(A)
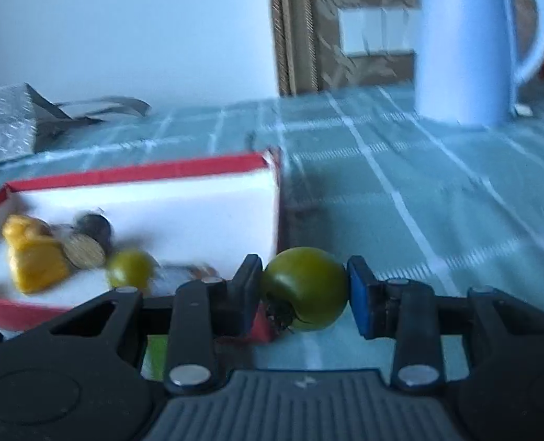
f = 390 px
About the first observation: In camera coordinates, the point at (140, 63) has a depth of seventy-three centimetres.
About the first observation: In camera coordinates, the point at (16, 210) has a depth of thirty-eight centimetres.
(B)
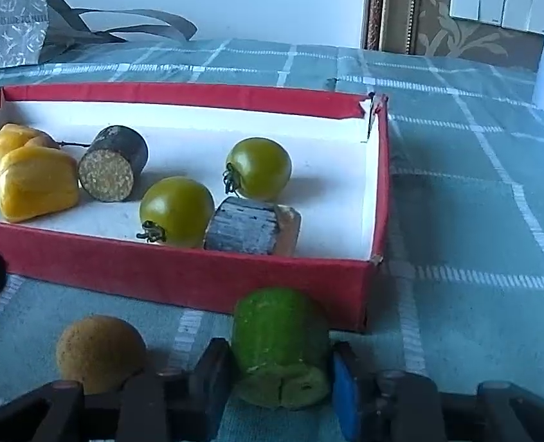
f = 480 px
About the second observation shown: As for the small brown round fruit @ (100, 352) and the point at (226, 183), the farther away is the point at (226, 183).
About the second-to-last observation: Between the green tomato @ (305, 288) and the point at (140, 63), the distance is seventy-five centimetres.
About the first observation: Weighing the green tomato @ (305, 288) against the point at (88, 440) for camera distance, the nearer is the point at (88, 440).
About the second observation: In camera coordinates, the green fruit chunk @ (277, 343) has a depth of thirteen centimetres.
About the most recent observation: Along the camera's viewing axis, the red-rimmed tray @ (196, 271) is eighteen centimetres out.
